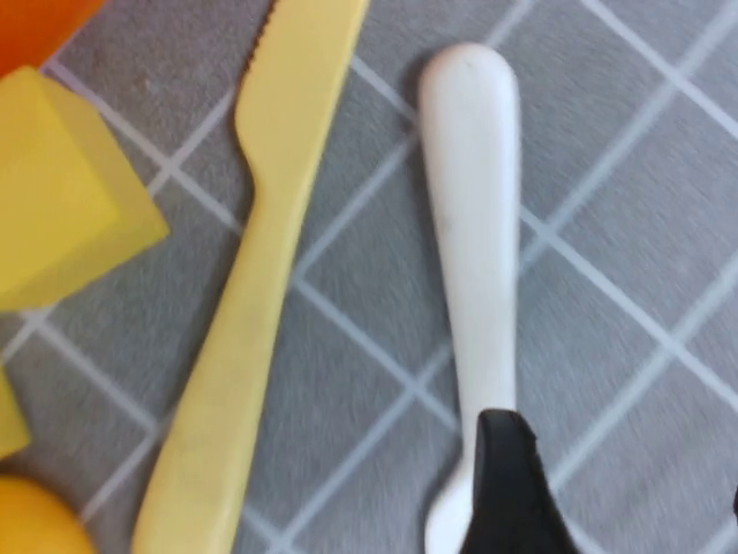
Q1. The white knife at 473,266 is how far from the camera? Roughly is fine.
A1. Estimated at 6 in.

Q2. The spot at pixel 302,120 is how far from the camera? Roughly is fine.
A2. Estimated at 7 in.

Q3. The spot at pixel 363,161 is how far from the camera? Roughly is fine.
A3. Estimated at 7 in.

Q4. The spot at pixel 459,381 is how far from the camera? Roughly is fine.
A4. Estimated at 7 in.

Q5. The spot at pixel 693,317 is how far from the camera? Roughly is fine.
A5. Estimated at 7 in.

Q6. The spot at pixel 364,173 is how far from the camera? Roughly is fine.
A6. Estimated at 7 in.

